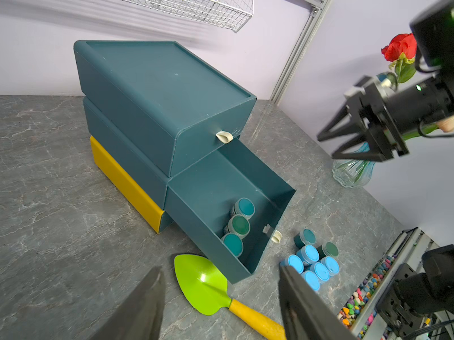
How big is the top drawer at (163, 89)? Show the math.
Actual span ≈ 21.4 cm
Endpoints: (114, 41), (220, 146)
Apparent span = √((220 − 114)² + (146 − 41)²) = 149 px
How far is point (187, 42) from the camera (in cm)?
60.6
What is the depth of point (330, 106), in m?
0.78
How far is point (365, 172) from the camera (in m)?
0.63
